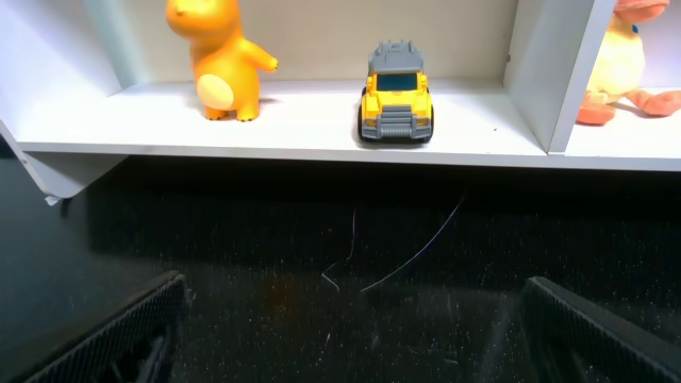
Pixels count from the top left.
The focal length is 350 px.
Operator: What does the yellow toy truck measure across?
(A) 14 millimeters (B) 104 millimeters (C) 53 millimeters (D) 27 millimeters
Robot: C
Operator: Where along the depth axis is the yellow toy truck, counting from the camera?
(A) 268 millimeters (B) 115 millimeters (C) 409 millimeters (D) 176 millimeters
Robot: A
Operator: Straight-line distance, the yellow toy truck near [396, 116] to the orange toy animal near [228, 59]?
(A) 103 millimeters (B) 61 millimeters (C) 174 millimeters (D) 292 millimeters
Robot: C
